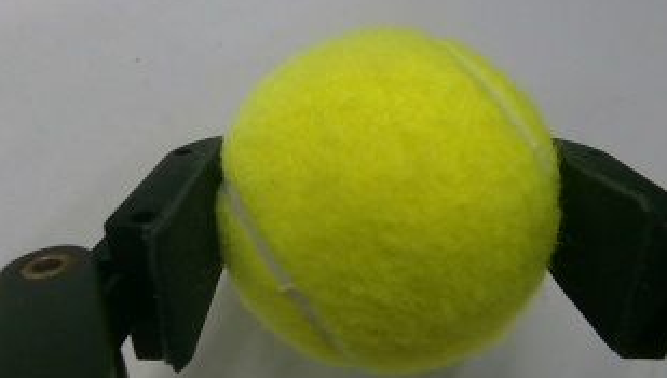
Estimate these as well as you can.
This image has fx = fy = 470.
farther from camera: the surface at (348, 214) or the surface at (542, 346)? The surface at (542, 346) lies farther out.
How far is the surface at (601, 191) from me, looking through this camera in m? The depth is 0.086 meters.
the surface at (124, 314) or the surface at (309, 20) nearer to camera The surface at (124, 314) sits closer.
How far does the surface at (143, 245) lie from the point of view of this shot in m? That's 0.075 meters.
